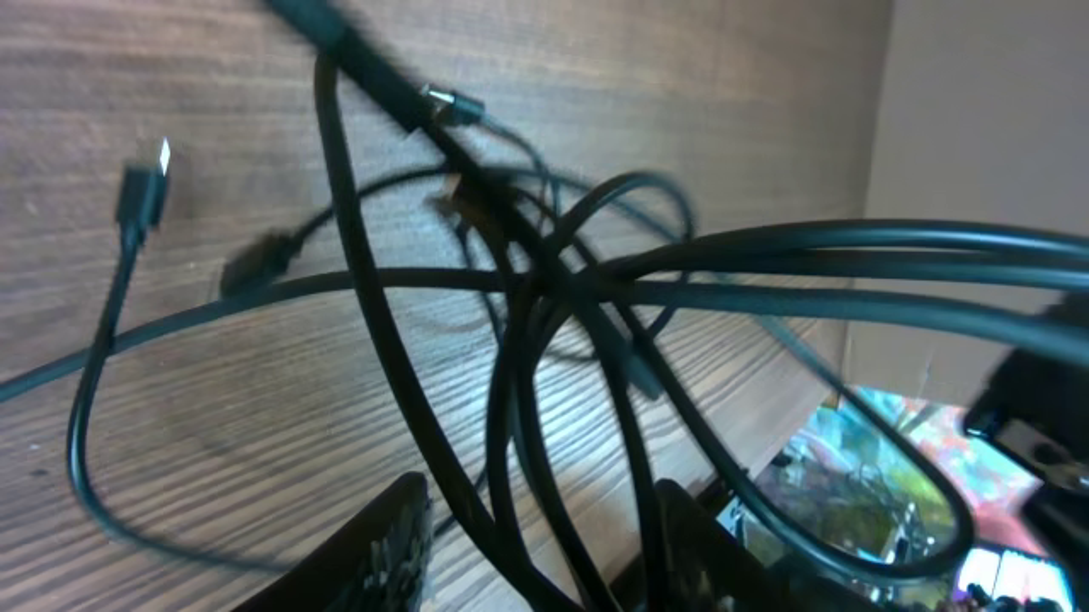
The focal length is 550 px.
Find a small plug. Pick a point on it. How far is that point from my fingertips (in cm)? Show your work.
Where the fingertips would meet: pixel (539, 502), depth ≈ 9.5 cm
Small plug: pixel (259, 262), depth ≈ 18.6 cm
Forward = object depth - fingertip depth = 18.6 - 9.5 = 9.1 cm
Right of the fingertips ≈ -9.6 cm
Down from the fingertips ≈ -4.9 cm
Distance = sqrt(forward^2 + right^2 + down^2) = sqrt(9.1^2 + (-9.6)^2 + (-4.9)^2) = 14.1 cm
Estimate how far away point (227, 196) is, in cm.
17.5
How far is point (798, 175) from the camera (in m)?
0.55
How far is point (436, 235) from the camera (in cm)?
23.8
